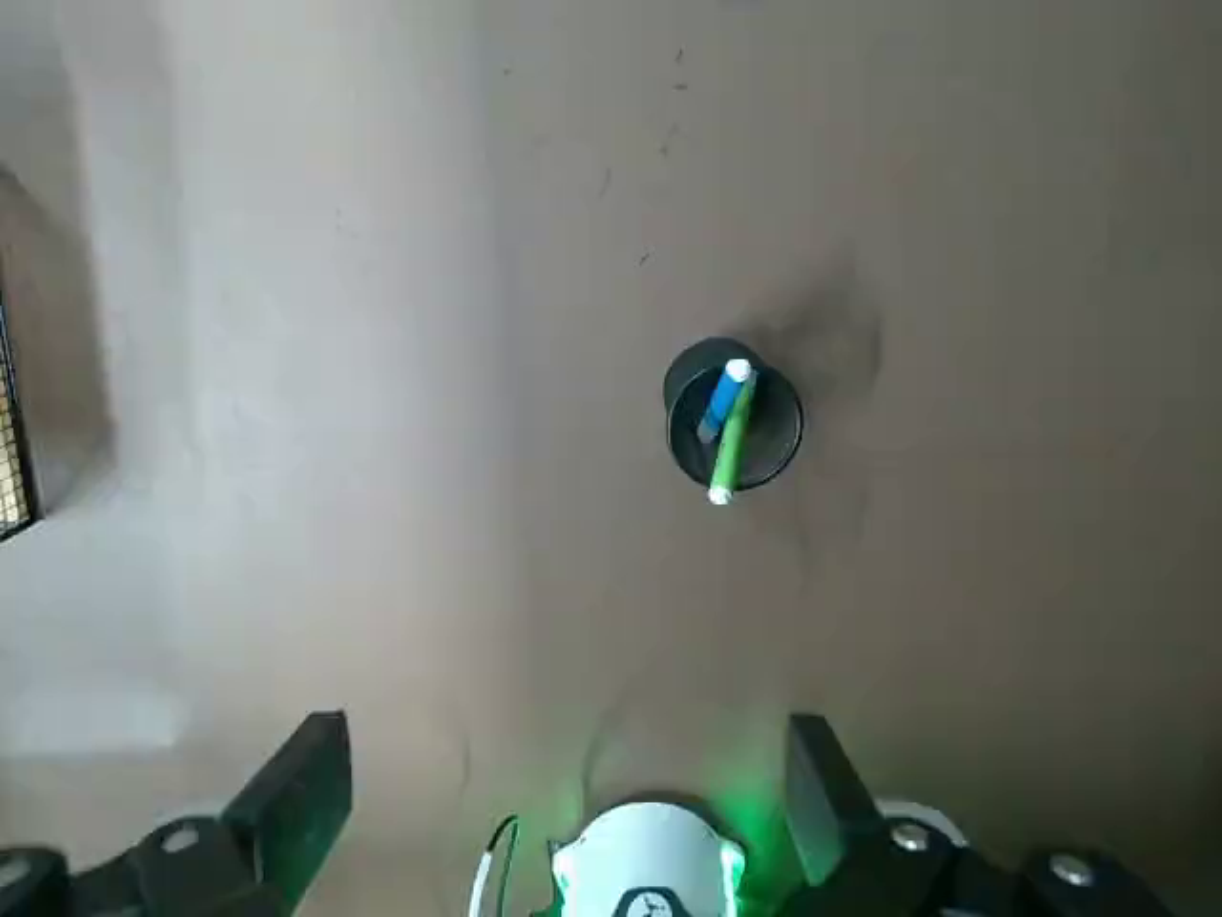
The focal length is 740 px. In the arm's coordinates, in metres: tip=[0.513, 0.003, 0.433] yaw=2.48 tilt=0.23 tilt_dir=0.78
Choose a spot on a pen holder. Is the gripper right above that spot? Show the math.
Pen holder: at (770, 436)
Going straight down, the gripper lands at: (620, 342)
Error right in the picture ≈ 0.103 m
Error up in the picture ≈ -0.048 m
Picture right, in the arm's axes = (cos(yaw), sin(yaw)) = (cos(2.48), sin(2.48)) = (-0.789, 0.614)
Picture up, in the arm's axes = (-sin(yaw), cos(yaw)) = (-0.614, -0.789)
Move = error right · picture right + error up · picture up = 0.103 · (-0.789, 0.614) + (-0.048) · (-0.614, -0.789) = (-0.052, 0.101) m
Target = tip + move = (0.513, 0.003) + (-0.052, 0.101) = (0.461, 0.104) m
Length of the move = √((-0.052)² + 0.101²) = 0.114 m
Lined up (within 0.02 m)? 0.114 ≥ 0.02, so no
